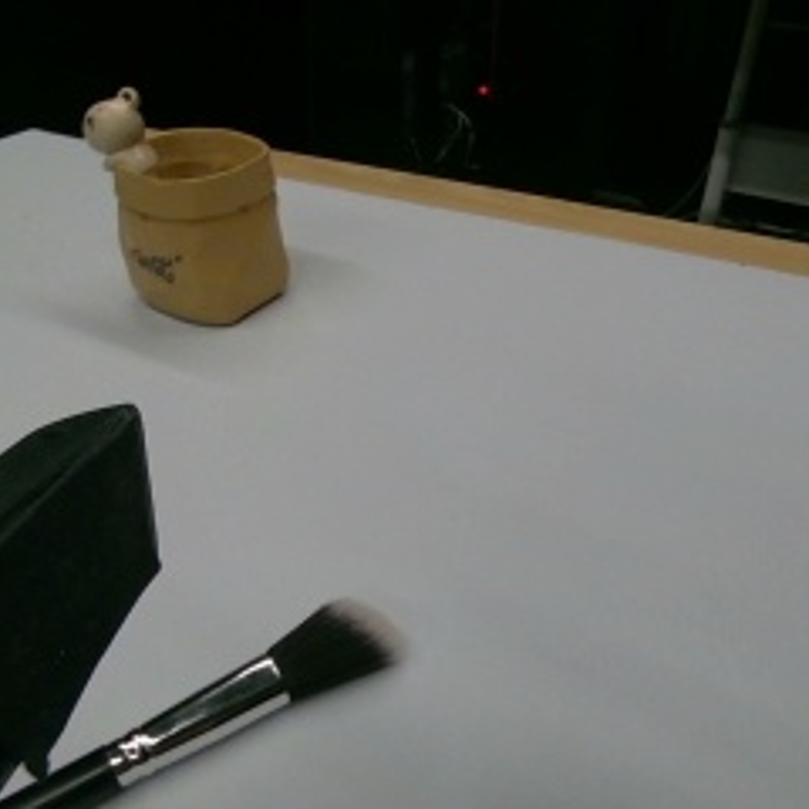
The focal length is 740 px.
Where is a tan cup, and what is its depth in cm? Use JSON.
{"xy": [200, 227], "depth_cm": 33.5}
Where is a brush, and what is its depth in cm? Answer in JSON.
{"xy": [342, 645], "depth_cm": 21.0}
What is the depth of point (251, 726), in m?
0.199
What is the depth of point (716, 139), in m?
1.616
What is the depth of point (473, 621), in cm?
22.5
